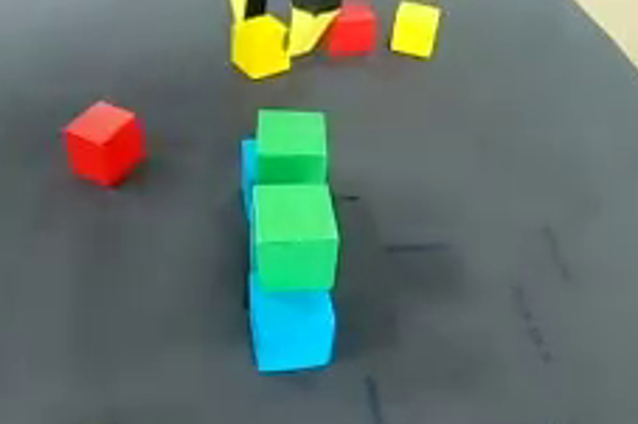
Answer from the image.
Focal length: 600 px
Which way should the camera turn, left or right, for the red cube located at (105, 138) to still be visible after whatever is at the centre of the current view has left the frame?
Left.

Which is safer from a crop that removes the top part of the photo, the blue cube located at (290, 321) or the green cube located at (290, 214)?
The blue cube.

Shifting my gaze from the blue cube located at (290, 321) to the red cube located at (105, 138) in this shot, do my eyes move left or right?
Left.

